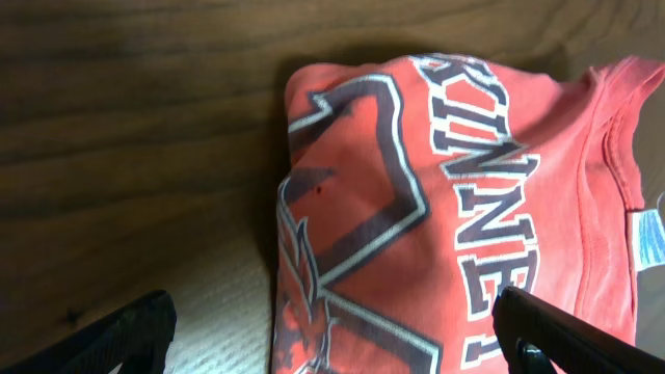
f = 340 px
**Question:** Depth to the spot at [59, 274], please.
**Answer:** 4.0 inches

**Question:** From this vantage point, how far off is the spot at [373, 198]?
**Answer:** 4.5 inches

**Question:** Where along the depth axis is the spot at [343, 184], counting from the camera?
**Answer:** 4.6 inches

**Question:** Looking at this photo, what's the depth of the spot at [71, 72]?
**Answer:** 4.2 inches

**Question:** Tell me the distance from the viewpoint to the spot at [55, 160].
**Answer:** 4.1 inches

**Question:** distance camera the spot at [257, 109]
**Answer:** 5.4 inches

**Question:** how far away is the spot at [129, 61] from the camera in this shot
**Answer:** 4.6 inches

